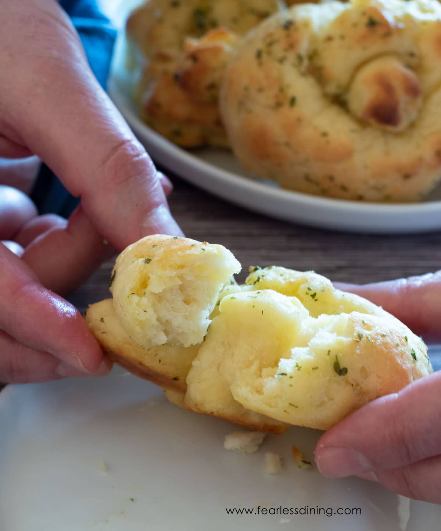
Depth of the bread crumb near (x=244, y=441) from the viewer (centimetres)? It's roughly 24.0 cm from the lens.
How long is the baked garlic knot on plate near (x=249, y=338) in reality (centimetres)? Around 9.1 cm, longest side.
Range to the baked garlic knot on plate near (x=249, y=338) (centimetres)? I'd estimate 23.0 cm.
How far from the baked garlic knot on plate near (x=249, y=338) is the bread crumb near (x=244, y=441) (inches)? Straight line: 1.2 in.
